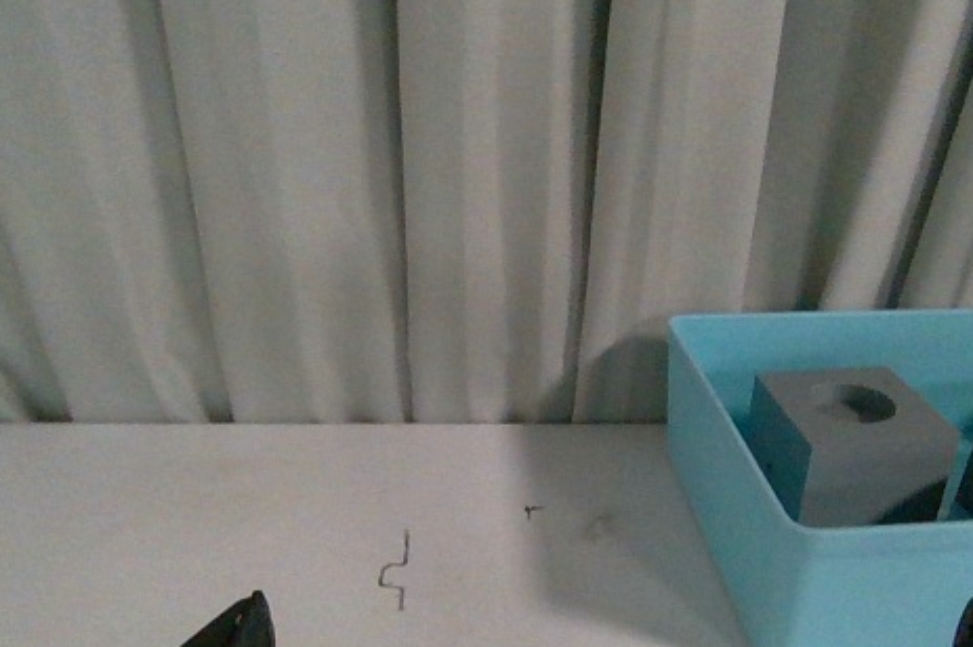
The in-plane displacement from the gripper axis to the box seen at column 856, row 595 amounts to 149 mm right and 195 mm down.
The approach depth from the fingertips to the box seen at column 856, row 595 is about 224 mm.
